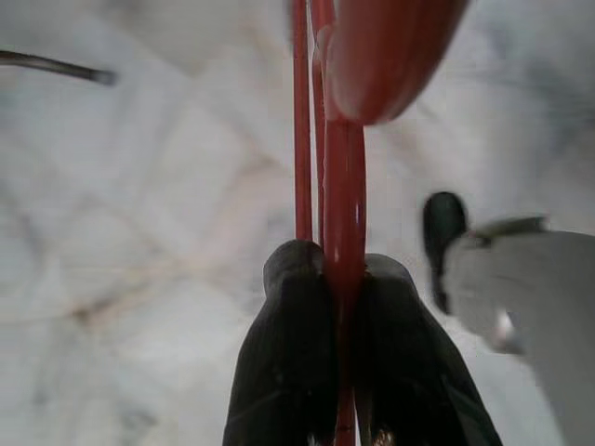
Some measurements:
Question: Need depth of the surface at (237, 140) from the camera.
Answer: 68cm

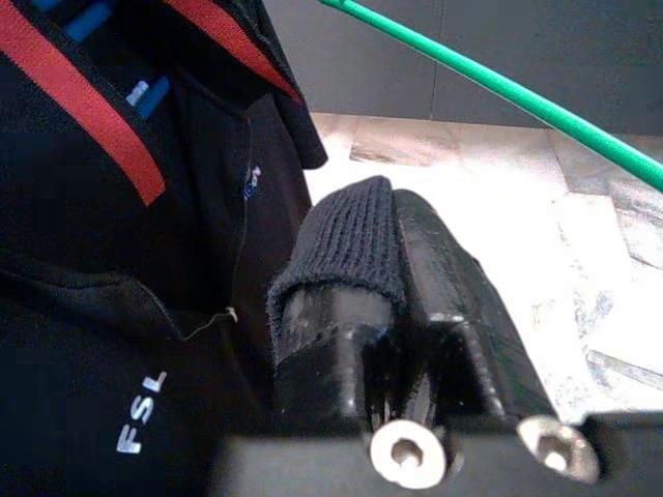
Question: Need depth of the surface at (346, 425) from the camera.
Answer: 6cm

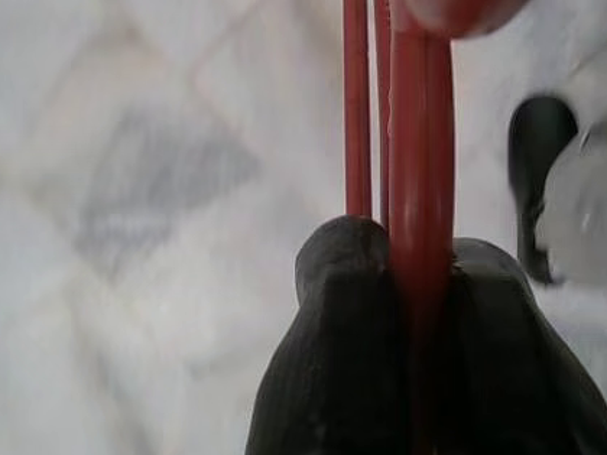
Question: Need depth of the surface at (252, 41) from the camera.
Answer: 66cm

